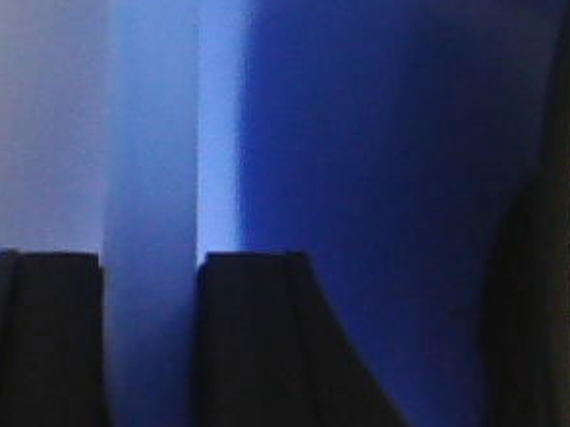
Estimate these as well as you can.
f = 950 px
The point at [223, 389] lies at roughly 8.5 cm from the camera.
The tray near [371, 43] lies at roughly 25.8 cm from the camera.
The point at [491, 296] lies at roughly 25.4 cm from the camera.
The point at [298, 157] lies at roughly 23.2 cm from the camera.
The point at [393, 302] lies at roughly 25.1 cm from the camera.
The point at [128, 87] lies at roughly 11.2 cm from the camera.
